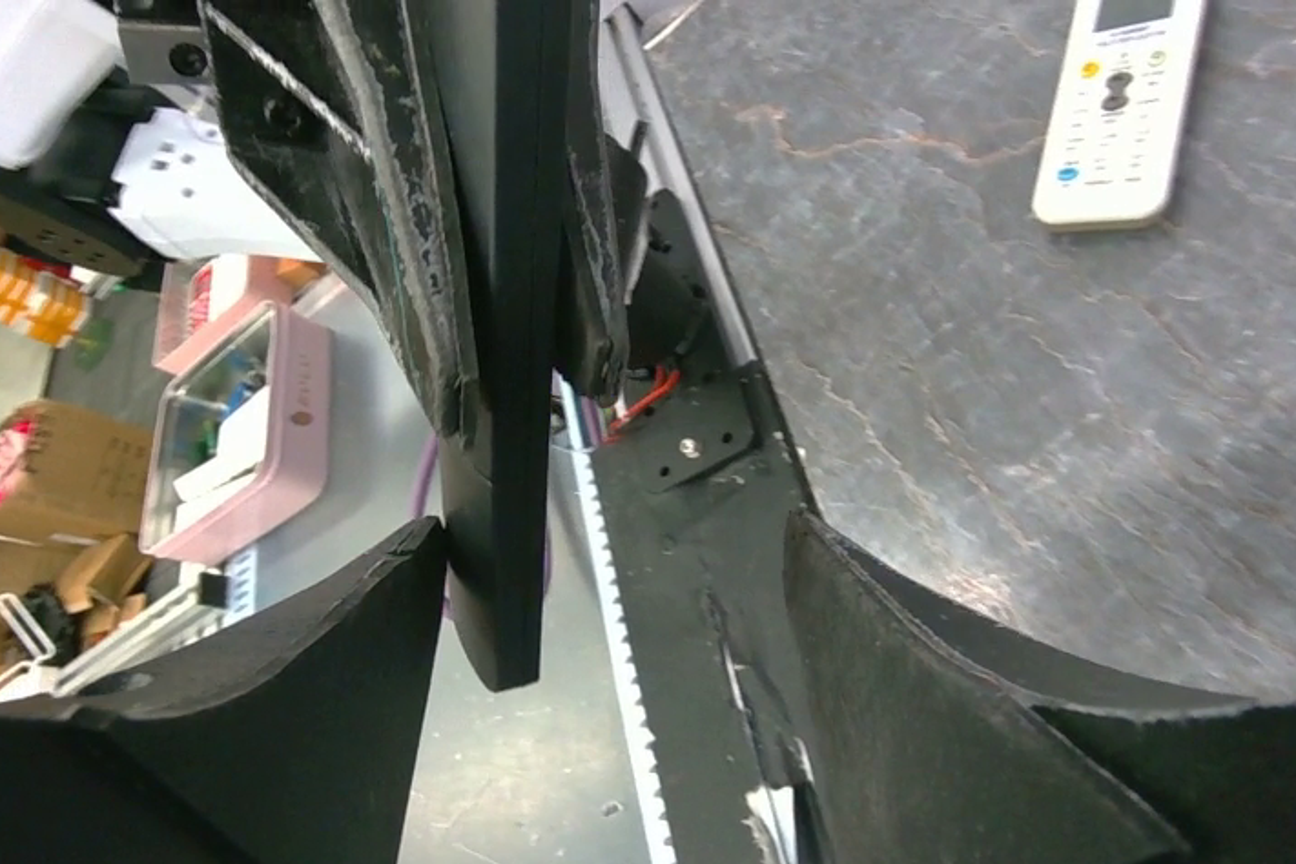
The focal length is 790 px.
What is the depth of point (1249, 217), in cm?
30.8
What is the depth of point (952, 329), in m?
0.37
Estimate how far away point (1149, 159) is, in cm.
31.8
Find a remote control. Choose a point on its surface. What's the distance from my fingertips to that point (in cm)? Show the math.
Where the fingertips would meet: at (613, 530), depth ≈ 14.9 cm
Remote control: at (1132, 46), depth ≈ 33.7 cm
Ahead = object depth - fingertip depth = 33.7 - 14.9 = 18.8 cm
Right of the fingertips ≈ 22.2 cm
Down from the fingertips ≈ -18.7 cm
Straight-line distance = √(ahead² + right² + down²) = √(18.8² + 22.2² + (-18.7)²) = 34.6 cm
